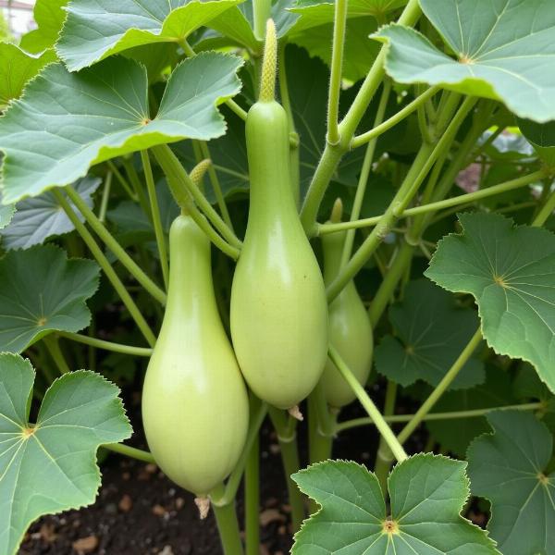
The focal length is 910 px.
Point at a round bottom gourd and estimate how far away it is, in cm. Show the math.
Pixel: (192, 374)
Endpoints: (184, 215), (198, 493)
Size in pixels = √((198 - 184)² + (493 - 215)²) = 278 px
Real size ≈ 25.2 cm
Depth = focal length · real size / size in pixels = 910 · 25.2 / 278 = 82.5 cm
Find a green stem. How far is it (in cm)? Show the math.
Pixel: (438, 203)
Endpoints: (318, 234), (544, 177)
Size in pixels = √((544 - 318)² + (234 - 177)²) = 233 px
Real size ≈ 22.1 cm
Depth = focal length · real size / size in pixels = 910 · 22.1 / 233 = 86.3 cm
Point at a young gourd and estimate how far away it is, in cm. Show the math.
Pixel: (275, 265)
Endpoints: (269, 21), (283, 407)
Size in pixels = √((283 - 269)² + (407 - 21)²) = 386 px
Real size ≈ 34.4 cm
Depth = focal length · real size / size in pixels = 910 · 34.4 / 386 = 81.1 cm
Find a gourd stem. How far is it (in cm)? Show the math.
Pixel: (439, 415)
Endpoints: (336, 426), (543, 406)
Size in pixels = √((543 - 336)² + (426 - 406)²) = 208 px
Real size ≈ 23.0 cm
Depth = focal length · real size / size in pixels = 910 · 23.0 / 208 = 100.6 cm
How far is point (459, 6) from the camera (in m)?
0.80
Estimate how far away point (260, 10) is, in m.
0.91
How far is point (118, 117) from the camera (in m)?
0.80
